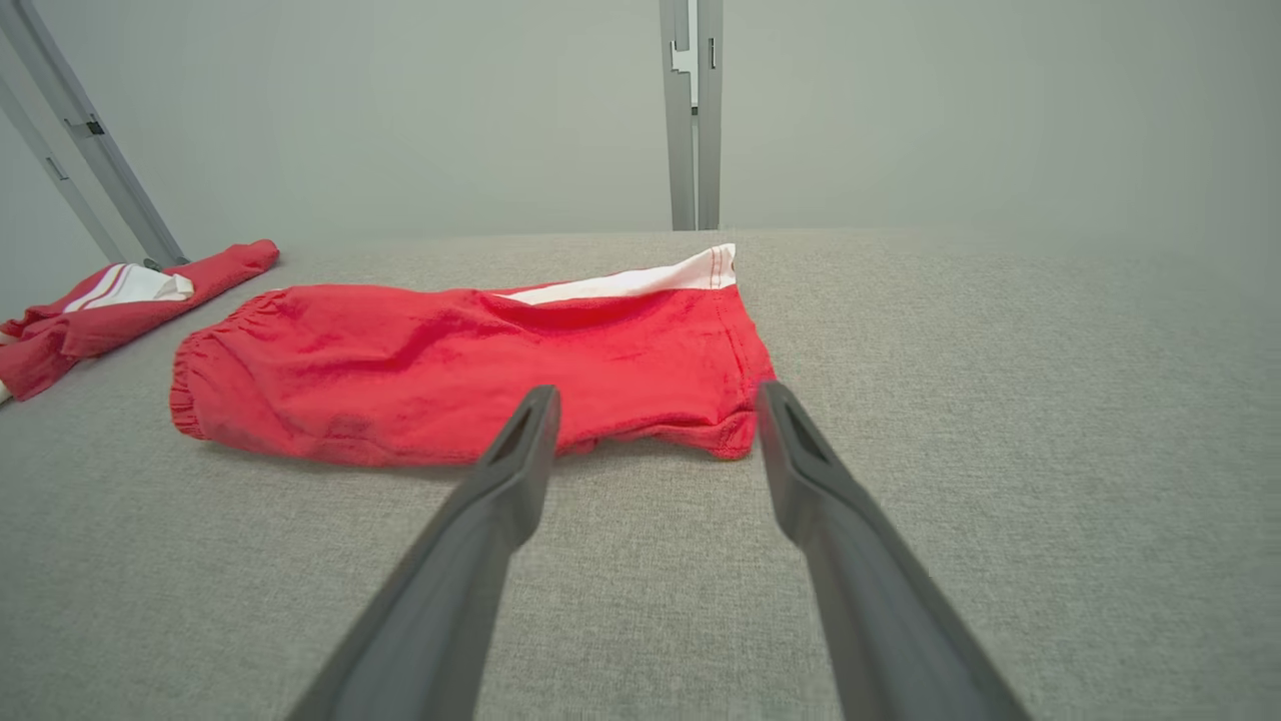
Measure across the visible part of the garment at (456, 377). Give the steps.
Actual size ≈ 32.3 cm
Endpoints: (171, 405), (765, 348)
Size in pixels = √((765 − 171)² + (405 − 348)²) = 597 px
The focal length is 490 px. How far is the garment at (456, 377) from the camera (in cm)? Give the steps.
Distance = focal length × actual size / size in pixels = 490 × 32.3 / 597 = 26.5 cm
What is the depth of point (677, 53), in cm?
64.8
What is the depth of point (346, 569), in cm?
21.2
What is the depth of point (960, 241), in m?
0.417
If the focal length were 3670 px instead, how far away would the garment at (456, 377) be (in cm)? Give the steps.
Distance = focal length × actual size / size in pixels = 3670 × 32.3 / 597 = 198.6 cm
